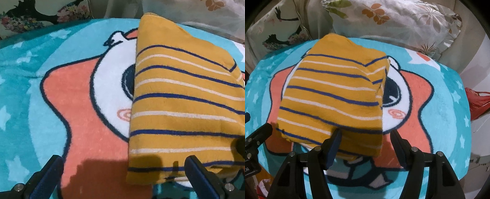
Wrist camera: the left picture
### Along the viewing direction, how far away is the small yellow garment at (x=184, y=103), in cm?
15.0cm

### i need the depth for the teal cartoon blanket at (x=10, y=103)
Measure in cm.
22.4cm

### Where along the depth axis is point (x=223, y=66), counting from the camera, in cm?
18.9cm

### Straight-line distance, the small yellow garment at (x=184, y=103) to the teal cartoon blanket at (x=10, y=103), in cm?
30.3cm

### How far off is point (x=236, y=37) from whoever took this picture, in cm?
29.7cm

